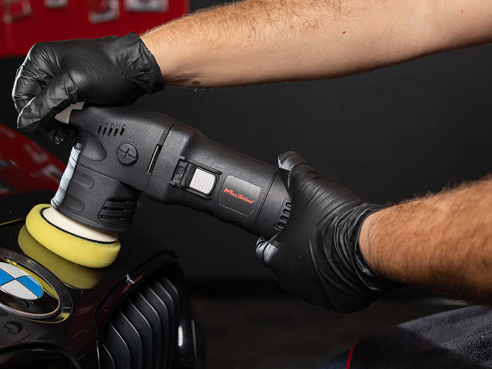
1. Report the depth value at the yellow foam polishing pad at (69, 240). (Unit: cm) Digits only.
76
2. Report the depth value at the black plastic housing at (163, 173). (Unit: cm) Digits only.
77
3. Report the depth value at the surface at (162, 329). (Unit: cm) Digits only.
83
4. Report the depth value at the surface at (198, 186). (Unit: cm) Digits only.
78
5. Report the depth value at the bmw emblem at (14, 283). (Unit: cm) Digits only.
69
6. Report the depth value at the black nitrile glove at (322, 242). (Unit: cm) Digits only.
70
